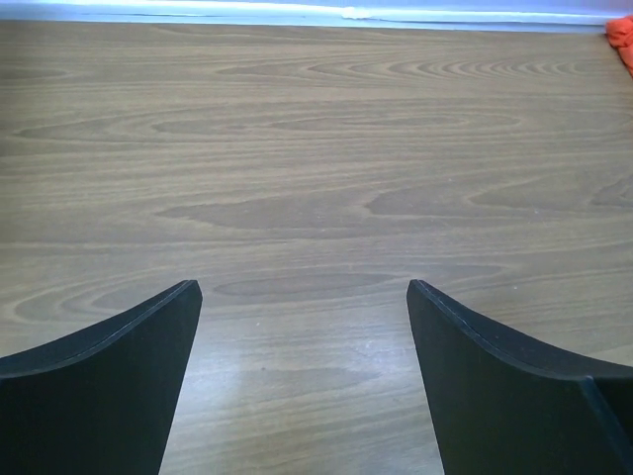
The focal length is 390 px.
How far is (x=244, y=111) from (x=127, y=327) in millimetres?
335

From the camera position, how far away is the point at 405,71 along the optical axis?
17.25 inches

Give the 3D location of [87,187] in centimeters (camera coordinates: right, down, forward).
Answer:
(-20.7, -4.9, 34.3)

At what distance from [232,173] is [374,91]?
18.3cm

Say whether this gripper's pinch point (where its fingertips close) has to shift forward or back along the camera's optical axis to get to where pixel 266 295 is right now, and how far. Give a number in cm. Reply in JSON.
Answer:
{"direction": "forward", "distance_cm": 17.7}

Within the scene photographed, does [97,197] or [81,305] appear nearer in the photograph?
[81,305]

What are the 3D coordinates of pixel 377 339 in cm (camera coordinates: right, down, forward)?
(4.9, 8.2, 32.3)

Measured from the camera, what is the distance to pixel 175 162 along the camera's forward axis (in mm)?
363

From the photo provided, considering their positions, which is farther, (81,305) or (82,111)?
(82,111)

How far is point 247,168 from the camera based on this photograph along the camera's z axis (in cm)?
36.9

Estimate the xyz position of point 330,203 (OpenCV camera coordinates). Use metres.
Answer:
(0.011, -0.037, 0.365)

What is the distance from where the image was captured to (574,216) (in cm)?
39.2

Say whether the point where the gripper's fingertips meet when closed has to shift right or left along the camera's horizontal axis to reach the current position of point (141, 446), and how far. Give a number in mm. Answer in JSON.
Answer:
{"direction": "left", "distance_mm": 41}

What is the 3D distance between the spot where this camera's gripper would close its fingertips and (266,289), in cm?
18.5

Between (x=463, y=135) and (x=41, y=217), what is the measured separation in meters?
0.413

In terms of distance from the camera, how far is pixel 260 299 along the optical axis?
12.79 inches

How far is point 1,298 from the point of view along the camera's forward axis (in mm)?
301

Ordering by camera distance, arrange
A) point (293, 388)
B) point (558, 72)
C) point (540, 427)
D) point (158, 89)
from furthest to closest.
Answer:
point (558, 72), point (158, 89), point (293, 388), point (540, 427)

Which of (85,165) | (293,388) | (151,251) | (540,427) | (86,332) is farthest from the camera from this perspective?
(85,165)

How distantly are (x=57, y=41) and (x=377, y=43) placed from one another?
0.345m

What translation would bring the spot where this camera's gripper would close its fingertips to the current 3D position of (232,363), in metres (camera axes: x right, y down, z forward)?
(-0.061, 0.077, 0.155)

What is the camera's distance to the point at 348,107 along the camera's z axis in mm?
410

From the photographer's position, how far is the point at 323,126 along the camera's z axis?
0.397 meters

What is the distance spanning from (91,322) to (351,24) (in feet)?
1.379

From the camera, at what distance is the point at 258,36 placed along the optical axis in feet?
1.421

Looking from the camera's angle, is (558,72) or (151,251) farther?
(558,72)

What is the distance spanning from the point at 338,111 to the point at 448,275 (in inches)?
7.93
